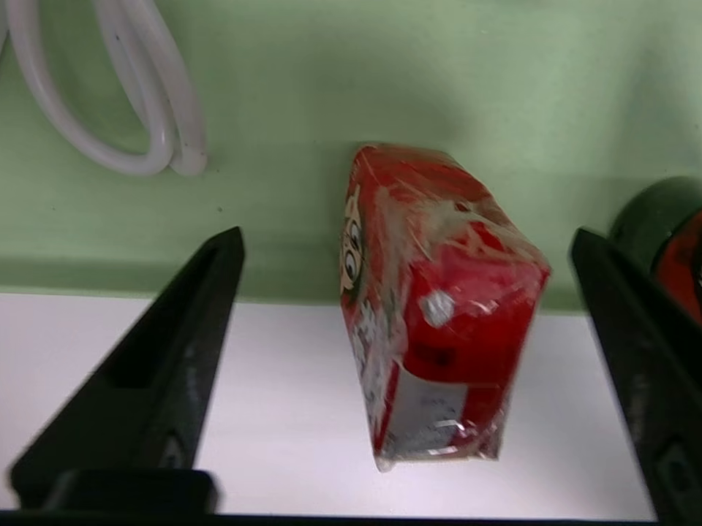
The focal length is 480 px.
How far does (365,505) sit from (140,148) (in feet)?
0.624

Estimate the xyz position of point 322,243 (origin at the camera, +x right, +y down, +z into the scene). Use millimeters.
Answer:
(-10, -7, 173)

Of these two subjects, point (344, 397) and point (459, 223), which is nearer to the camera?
point (459, 223)

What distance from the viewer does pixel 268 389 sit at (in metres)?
0.199

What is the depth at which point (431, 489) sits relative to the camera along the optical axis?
0.757ft

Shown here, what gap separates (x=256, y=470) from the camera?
8.50 inches

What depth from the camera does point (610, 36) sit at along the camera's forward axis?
0.153m

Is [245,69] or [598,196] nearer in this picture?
[245,69]

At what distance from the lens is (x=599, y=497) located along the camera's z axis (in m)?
0.244

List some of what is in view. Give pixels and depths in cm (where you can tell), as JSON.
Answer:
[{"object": "coiled cord", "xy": [159, 117]}, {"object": "red carton", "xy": [436, 307], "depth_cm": 7.8}, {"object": "green tray", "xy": [259, 74], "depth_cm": 15.0}]

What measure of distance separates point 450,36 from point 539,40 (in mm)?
29

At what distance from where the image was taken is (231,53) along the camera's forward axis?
0.481 ft

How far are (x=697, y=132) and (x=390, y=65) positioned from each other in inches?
4.51

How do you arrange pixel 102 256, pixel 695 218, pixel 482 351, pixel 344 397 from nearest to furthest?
pixel 482 351, pixel 695 218, pixel 102 256, pixel 344 397

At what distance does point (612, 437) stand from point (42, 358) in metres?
0.254

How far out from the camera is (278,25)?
0.475ft

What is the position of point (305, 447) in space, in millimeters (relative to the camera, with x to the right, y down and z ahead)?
(-20, 83, 213)

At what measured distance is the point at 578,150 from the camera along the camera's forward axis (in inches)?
6.56
